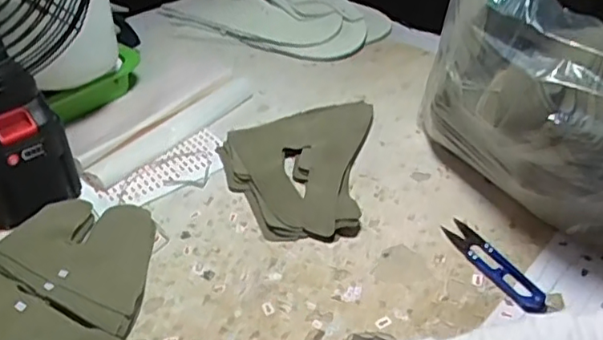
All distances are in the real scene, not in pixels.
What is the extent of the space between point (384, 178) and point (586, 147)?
20.7cm

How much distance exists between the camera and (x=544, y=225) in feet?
1.555

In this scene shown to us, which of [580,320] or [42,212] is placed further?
[42,212]

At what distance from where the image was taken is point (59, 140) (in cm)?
52.3

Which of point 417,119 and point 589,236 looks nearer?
point 589,236

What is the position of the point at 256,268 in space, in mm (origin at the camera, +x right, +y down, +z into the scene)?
(-36, 79, 479)

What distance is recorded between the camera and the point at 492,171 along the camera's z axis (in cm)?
48.2

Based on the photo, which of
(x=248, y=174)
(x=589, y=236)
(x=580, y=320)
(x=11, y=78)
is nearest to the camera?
(x=580, y=320)

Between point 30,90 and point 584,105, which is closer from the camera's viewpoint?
point 584,105

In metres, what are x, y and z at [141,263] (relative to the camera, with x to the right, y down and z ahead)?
(-0.127, 0.074, 0.477)

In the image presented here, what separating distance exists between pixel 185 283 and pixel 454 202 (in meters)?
0.236

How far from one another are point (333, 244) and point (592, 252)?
0.653 feet

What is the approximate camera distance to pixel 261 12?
2.762 feet

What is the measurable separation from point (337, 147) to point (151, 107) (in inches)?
9.51

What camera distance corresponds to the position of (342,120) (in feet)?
1.972

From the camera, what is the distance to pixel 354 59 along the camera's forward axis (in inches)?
29.33

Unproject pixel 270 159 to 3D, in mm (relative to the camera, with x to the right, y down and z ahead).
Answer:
(-29, -10, 568)

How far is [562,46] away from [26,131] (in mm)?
413

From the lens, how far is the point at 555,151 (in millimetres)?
385

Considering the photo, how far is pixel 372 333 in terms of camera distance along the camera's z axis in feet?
1.388

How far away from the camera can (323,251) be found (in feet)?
1.611

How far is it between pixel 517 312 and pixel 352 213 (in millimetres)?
149

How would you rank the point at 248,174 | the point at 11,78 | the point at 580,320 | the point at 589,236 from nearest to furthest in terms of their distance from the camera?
the point at 580,320, the point at 589,236, the point at 11,78, the point at 248,174
